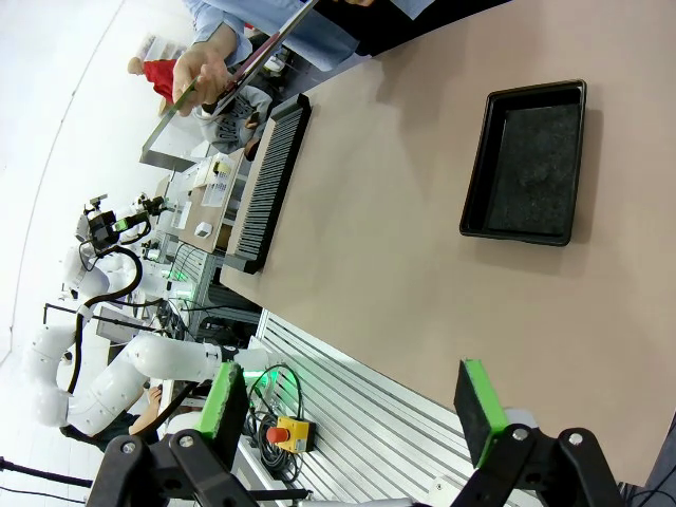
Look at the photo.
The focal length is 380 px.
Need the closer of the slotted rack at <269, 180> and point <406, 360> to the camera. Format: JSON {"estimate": "point <406, 360>"}
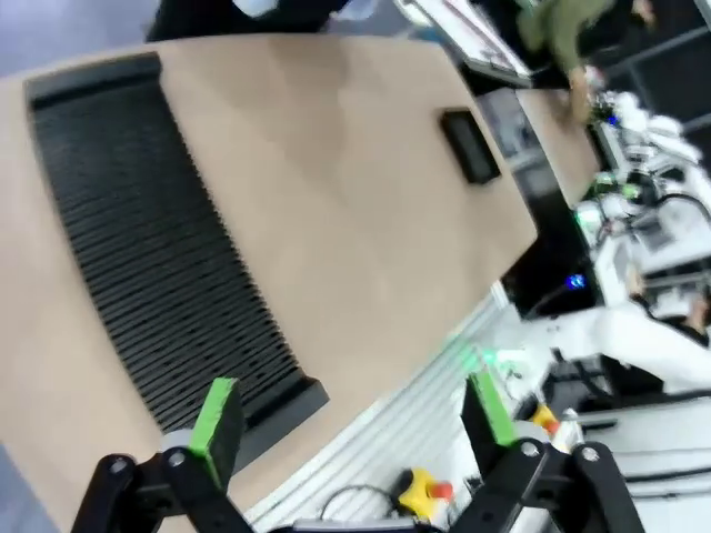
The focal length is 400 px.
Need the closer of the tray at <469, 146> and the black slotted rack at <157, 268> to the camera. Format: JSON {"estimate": "black slotted rack"}
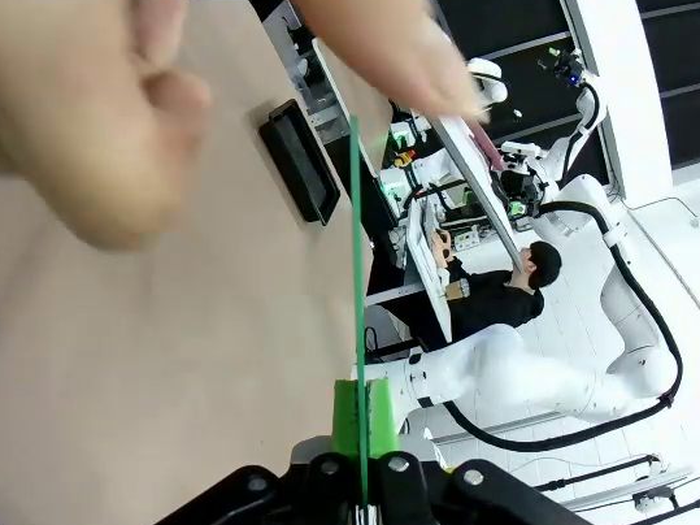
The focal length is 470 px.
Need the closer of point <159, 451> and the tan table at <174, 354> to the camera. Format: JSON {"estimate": "point <159, 451>"}
